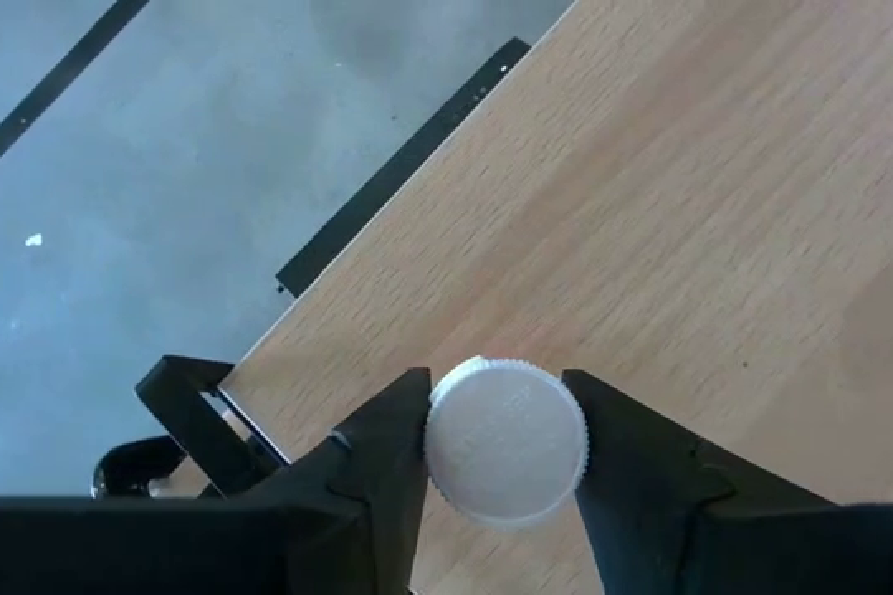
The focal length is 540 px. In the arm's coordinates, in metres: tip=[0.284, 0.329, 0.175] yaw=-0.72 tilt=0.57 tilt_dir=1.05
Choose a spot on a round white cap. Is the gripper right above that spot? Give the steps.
Round white cap: at (506, 437)
Where the gripper would land: (506, 395)
Gap right in the picture ≈ 0.001 m
Gap up in the picture ≈ -0.007 m
Picture right, in the arm's axes = (cos(yaw), sin(yaw)) = (cos(-0.72), sin(-0.72)) = (0.752, -0.659)
Picture up, in the arm's axes = (-sin(yaw), cos(yaw)) = (0.659, 0.752)
Move = gap right · picture right + gap up · picture up = 0.001 · (0.752, -0.659) + (-0.007) · (0.659, 0.752) = (-0.004, -0.006) m
New position = tip + move = (0.284, 0.329) + (-0.004, -0.006) = (0.280, 0.323) m
Length of the move = √((-0.004)² + (-0.006)²) = 0.007 m
Lined up (within 0.02 m)? 0.007 < 0.02, so yes
